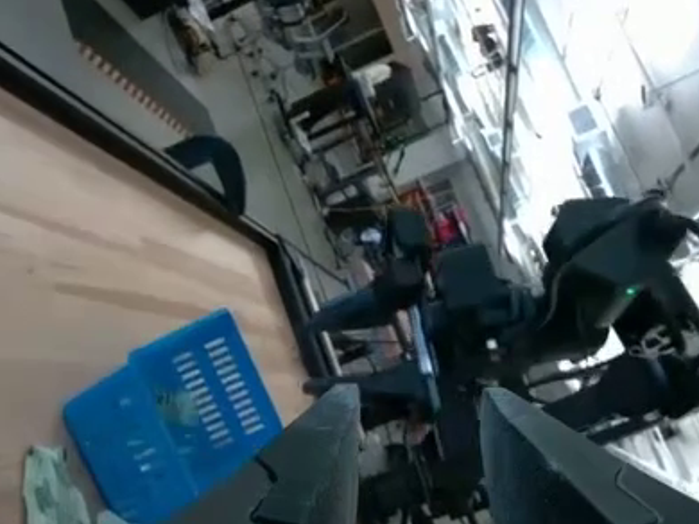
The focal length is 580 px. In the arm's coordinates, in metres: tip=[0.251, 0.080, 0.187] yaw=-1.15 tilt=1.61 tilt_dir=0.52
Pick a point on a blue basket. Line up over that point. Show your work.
Blue basket: pixel (146, 411)
Spot straight below the gripper: left of the picture
Offset right in the picture ≈ 0.016 m
Offset up in the picture ≈ 0.171 m
Picture right, in the arm's axes = (cos(yaw), sin(yaw)) = (cos(-1.15), sin(-1.15)) = (0.408, -0.913)
Picture up, in the arm's axes = (-sin(yaw), cos(yaw)) = (0.913, 0.408)
Move = offset right × picture right + offset up × picture up = 0.016 × (0.408, -0.913) + 0.171 × (0.913, 0.408) = (0.163, 0.055) m
New position = tip + move = (0.251, 0.080) + (0.163, 0.055) = (0.414, 0.135) m
Distance to move = √(0.163² + 0.055²) = 0.172 m
Lined up before moving (within 0.02 m)? 0.172 ≥ 0.02, so no
